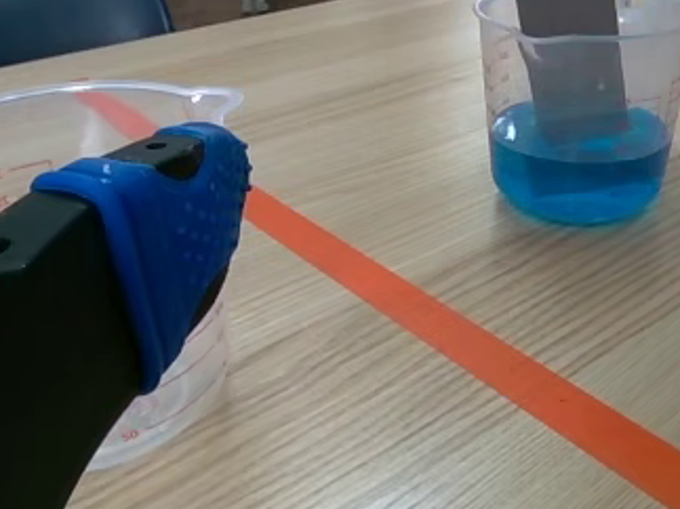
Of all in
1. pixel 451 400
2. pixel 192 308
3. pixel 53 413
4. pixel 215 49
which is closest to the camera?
pixel 53 413

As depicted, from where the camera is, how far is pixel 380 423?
0.25 metres

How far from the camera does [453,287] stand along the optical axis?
1.009ft

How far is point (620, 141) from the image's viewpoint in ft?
1.02

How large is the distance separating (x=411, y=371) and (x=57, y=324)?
0.19m

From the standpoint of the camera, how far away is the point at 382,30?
0.62 m

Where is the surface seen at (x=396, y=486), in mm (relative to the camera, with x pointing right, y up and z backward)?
(16, -61, -225)

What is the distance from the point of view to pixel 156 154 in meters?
0.10

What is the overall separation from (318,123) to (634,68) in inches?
8.19

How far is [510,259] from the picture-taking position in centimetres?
32.2

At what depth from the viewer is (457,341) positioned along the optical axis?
0.28 meters

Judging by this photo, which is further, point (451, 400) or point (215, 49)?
point (215, 49)

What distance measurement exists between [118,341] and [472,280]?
0.733 ft

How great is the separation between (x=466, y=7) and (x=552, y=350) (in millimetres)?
478

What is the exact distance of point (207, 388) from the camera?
0.846 ft

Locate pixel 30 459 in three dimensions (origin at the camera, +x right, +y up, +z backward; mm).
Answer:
(-29, -20, -86)

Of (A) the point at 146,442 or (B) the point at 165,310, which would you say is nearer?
(B) the point at 165,310

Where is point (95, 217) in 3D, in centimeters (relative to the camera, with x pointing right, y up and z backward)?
(-2.6, 0.4, -9.2)

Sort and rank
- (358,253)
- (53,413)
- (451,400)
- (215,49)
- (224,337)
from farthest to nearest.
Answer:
(215,49) > (358,253) > (224,337) > (451,400) > (53,413)

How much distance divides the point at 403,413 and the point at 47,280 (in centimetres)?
17.7

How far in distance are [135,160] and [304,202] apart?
0.28m

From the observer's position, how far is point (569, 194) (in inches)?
12.91

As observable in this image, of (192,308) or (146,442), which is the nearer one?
(192,308)
